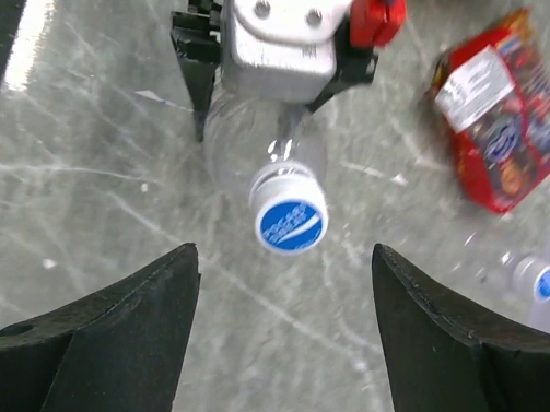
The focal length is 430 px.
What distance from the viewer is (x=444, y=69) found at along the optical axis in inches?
19.81

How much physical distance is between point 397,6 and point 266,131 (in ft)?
0.254

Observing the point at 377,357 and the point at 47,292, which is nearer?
the point at 47,292

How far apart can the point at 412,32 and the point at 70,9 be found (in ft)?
1.216

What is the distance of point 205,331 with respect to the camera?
17.74 inches

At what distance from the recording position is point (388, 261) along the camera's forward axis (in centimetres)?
12.2

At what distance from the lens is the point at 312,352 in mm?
498

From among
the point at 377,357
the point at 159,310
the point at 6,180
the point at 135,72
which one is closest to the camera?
the point at 159,310

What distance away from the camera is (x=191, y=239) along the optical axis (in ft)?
1.437

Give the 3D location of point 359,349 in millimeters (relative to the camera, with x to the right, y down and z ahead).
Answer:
(103, 175, 520)

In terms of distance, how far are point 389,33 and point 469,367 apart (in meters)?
0.128

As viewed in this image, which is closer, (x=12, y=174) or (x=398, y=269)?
(x=398, y=269)

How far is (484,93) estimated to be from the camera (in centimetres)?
48.1

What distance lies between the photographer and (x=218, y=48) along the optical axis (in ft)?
0.673

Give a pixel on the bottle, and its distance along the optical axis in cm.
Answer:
(267, 151), 19.6 cm

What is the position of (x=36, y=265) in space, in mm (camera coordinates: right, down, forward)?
(-211, 52, 391)

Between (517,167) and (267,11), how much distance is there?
47.3cm

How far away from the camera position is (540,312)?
2.046ft

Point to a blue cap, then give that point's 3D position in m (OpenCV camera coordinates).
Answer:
[291,215], at (0.006, 0.004, 0.166)
